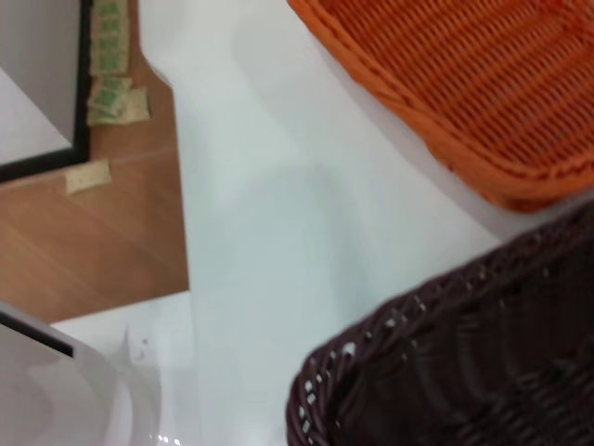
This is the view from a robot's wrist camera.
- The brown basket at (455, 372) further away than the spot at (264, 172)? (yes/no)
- No.
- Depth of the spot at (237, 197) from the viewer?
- 38.2 cm.
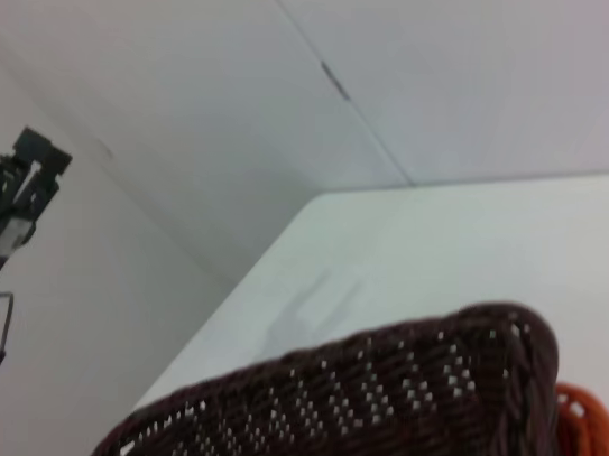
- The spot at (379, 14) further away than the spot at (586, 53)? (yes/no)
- Yes.
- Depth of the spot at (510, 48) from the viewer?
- 48.7 cm.
